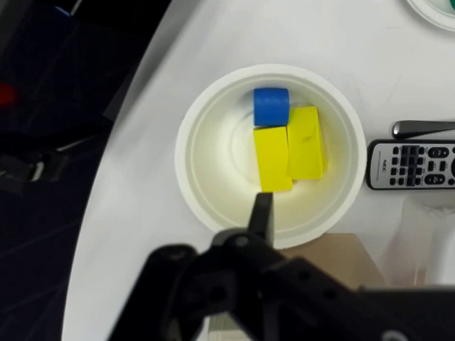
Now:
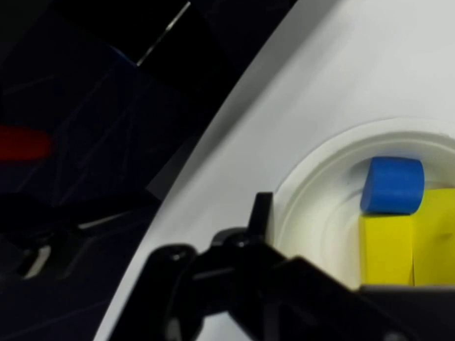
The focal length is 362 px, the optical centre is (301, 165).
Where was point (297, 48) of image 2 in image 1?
[195, 6]
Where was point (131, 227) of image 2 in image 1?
[96, 153]
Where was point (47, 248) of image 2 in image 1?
[41, 162]
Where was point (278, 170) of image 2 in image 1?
[193, 101]
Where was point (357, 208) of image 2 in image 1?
[252, 124]
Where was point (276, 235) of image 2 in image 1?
[190, 146]
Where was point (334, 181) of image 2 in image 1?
[232, 106]
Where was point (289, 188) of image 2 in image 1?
[194, 115]
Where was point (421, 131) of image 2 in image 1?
[276, 71]
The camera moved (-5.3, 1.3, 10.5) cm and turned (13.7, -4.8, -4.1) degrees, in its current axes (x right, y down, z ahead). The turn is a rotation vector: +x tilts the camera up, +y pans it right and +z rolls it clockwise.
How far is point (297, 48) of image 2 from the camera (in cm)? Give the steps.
Match in image 1: (195, 6)
Lens distortion: small
Corrected for the turn = (195, 6) rotated by (-13.7, 4.8, 4.1) degrees = (241, 98)
Parallax in x = 241 − 297 = -56 px
Pixels from centre = 241 − 301 = -60 px
Depth = (focal length × move right − pixels from centre × move ahead) / parallax = (362 × (-5.3) − (-60) × 10.5) / (-56) = (-1918.6 − (-630)) / (-56) = -1288.6 / (-56) = 23.0 cm
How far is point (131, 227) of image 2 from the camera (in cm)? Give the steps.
Match in image 1: (96, 153)
Lens distortion: small
Corrected for the turn = (96, 153) rotated by (-13.7, 4.8, 4.1) degrees = (130, 226)
Parallax in x = 130 − 131 = -1 px, too small to triangulate
Depth by eye ≈ 94.4 cm
